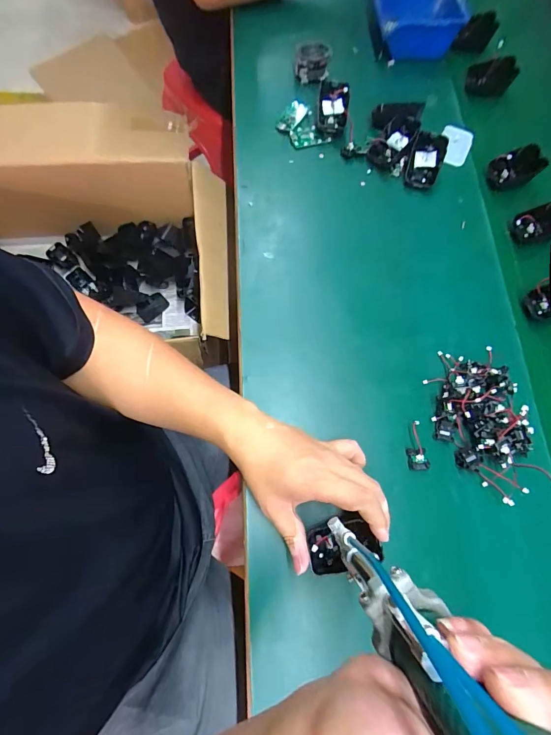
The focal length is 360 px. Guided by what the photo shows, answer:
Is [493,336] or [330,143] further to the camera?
[330,143]

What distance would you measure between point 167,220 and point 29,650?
0.747m

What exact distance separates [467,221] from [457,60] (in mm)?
303

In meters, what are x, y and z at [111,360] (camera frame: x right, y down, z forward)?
(-0.162, -0.007, 0.359)

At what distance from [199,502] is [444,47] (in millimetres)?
768

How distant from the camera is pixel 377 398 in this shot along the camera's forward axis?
16.74 inches

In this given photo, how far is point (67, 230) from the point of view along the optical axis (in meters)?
0.769

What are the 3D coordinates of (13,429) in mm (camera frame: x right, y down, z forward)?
(-163, 39, 225)

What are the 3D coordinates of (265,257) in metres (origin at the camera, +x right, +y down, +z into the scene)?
(-0.013, -0.143, 0.466)

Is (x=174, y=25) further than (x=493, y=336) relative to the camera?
Yes

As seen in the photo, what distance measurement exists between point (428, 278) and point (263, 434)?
0.291m

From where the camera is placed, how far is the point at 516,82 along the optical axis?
1.869 ft

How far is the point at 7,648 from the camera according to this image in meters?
0.190

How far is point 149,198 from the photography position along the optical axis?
71.1 centimetres

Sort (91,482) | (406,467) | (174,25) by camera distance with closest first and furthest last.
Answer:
(91,482), (406,467), (174,25)

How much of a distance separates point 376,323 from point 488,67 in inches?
17.64

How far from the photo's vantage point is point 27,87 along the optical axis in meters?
1.337

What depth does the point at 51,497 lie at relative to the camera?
242 mm

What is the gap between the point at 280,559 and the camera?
1.677 feet

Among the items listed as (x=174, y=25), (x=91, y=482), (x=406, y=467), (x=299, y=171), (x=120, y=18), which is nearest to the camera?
(x=91, y=482)

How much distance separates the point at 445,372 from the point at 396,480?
0.139m

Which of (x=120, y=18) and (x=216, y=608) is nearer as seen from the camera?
(x=216, y=608)

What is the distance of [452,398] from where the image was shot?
0.396 metres
